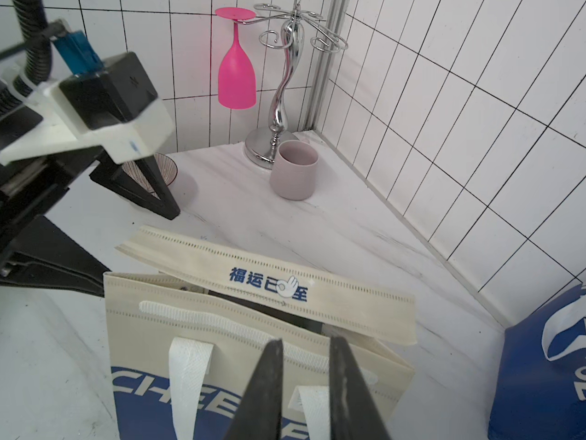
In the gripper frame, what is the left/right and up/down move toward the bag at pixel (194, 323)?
Move 7.4 cm left and 8.0 cm down.
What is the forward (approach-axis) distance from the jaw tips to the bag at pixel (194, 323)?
7.8 cm in the pointing direction.
